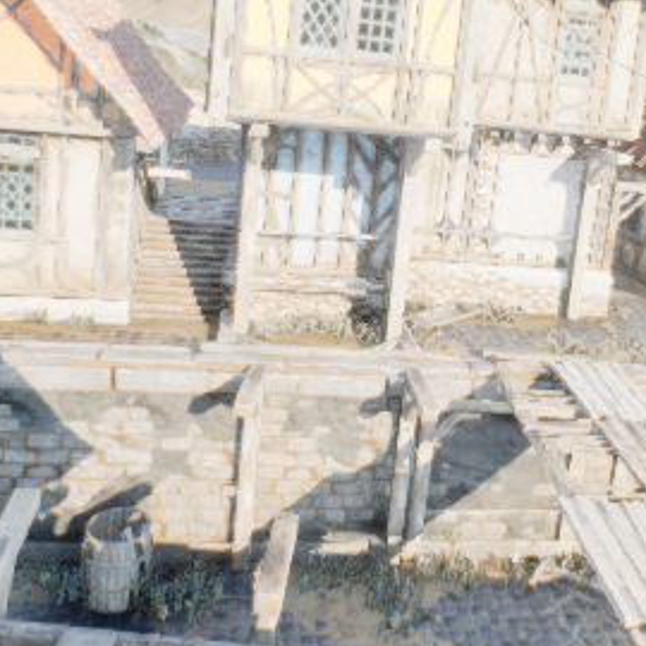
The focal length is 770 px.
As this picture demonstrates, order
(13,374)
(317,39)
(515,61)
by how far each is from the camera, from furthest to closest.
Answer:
(515,61), (13,374), (317,39)

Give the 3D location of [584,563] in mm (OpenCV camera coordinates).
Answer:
(4606, 4021, 14139)

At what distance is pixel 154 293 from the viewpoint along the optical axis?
1485cm

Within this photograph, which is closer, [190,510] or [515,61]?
[190,510]

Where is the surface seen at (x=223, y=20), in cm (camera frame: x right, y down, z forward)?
(-147, -449, 1076)

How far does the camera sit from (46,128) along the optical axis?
12.7 metres

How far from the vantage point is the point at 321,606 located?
12920 mm

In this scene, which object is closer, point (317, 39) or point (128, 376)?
point (317, 39)

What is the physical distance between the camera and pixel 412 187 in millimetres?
13003

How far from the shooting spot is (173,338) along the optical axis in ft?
44.9

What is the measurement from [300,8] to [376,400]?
644 cm

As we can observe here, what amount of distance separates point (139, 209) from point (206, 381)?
12.5 ft

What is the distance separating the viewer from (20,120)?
12665 millimetres

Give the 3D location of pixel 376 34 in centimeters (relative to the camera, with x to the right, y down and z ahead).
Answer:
(81, -441, 1101)

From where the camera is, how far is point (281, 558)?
8378 millimetres

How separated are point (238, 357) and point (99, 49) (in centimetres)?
583

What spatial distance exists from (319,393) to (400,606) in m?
3.41

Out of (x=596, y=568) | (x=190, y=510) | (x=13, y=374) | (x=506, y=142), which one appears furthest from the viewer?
(x=506, y=142)

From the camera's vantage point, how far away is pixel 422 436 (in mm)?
13281

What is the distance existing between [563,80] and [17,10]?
33.2ft

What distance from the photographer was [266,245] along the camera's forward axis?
14165 mm

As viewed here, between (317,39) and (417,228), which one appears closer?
(317,39)

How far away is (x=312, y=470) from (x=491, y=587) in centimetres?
353
